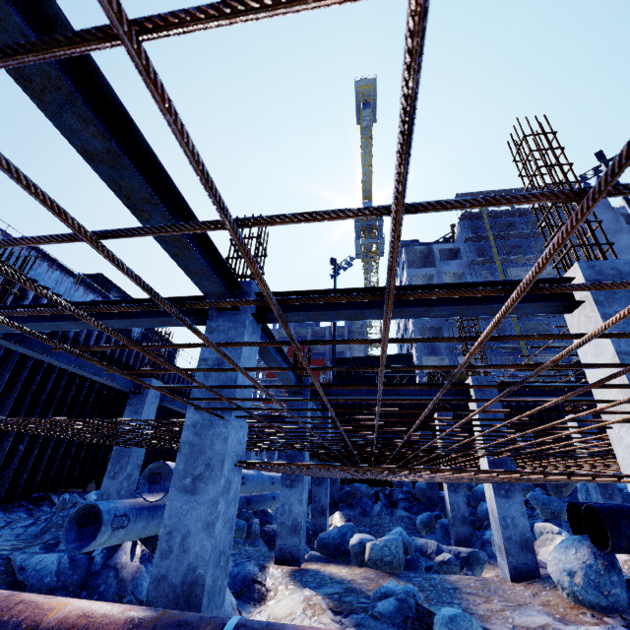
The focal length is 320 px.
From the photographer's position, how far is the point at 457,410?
3.14 m

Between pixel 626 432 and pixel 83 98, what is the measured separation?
588 centimetres

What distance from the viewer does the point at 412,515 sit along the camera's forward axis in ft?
48.8

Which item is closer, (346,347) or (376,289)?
(376,289)

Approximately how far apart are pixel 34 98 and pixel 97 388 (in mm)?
14516

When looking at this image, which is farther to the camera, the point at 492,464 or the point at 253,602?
the point at 492,464

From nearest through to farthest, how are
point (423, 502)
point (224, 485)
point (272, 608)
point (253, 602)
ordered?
point (224, 485), point (272, 608), point (253, 602), point (423, 502)

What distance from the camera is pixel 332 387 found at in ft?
8.25

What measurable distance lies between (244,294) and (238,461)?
88.7 inches

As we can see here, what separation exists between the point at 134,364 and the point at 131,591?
11.6 m

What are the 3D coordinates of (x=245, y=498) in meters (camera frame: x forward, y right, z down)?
(10.82, -2.38, 6.31)

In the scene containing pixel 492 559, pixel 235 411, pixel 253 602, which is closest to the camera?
pixel 235 411

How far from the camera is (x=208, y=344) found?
166 cm

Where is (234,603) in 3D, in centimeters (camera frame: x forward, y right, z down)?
(521, -133, 478)

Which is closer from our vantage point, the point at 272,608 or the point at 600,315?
the point at 600,315

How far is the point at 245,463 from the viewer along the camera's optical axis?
3930 millimetres

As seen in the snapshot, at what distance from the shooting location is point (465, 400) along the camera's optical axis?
2.75 m

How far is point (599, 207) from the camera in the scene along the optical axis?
143 feet

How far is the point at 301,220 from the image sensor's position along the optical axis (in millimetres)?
901

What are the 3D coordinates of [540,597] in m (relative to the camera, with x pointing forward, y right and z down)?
(5.36, 3.84, 4.79)

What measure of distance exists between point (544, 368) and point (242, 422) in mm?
3471

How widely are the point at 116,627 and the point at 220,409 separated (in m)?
1.77

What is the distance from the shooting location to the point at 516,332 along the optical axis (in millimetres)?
37188
